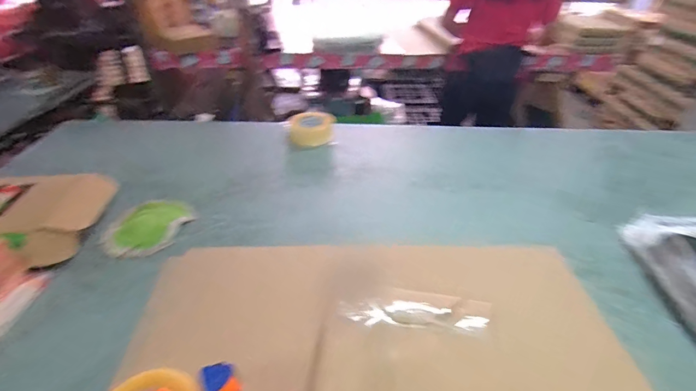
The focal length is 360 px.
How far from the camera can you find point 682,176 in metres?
1.035

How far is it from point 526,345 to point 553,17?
1.749 m

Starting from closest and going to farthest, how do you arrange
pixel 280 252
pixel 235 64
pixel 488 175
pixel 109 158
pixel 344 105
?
pixel 280 252, pixel 488 175, pixel 109 158, pixel 235 64, pixel 344 105

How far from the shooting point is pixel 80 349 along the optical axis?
580mm

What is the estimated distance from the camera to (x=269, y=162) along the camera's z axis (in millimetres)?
1038

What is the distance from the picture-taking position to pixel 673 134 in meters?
1.190

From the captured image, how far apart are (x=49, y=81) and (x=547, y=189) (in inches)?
97.75

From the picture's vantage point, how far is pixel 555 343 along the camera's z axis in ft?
1.740

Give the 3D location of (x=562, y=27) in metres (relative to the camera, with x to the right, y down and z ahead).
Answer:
(1.045, -0.819, 1.774)

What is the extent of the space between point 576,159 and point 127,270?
1185 mm

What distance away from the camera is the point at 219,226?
81.0 cm

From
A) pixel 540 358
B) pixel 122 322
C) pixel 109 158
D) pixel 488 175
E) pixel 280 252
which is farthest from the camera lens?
pixel 109 158

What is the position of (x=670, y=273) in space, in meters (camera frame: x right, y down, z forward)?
(0.582, 0.141, 0.656)

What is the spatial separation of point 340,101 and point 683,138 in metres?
1.626

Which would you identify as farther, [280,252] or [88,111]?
[88,111]

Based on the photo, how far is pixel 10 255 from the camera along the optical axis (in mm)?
651

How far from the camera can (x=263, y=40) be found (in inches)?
79.99

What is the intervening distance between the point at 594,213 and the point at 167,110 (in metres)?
2.148

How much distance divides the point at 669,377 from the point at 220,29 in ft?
7.625

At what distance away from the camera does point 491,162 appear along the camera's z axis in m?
1.026

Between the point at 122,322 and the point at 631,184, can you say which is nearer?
the point at 122,322

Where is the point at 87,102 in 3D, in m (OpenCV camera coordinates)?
(-1.599, -0.568, 2.231)
